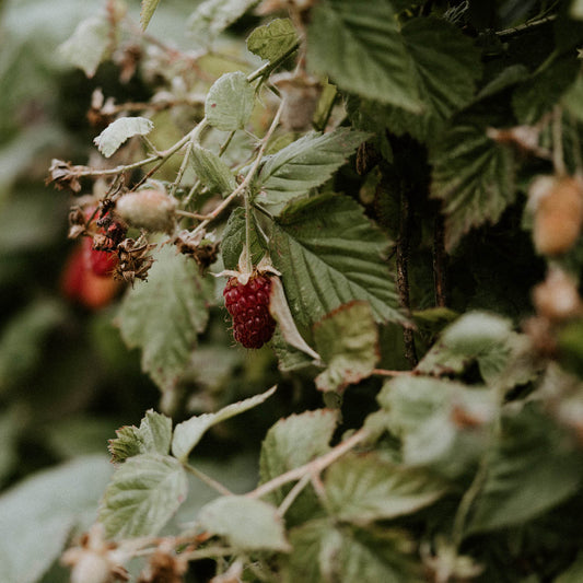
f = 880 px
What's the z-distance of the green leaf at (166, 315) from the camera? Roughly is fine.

15 inches

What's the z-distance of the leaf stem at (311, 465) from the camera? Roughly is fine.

10 inches

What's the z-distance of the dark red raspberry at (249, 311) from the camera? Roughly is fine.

11 inches

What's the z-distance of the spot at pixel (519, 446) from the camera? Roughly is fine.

8 inches

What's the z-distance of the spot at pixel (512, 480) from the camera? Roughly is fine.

8 inches

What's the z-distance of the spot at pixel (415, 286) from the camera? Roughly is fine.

12 inches

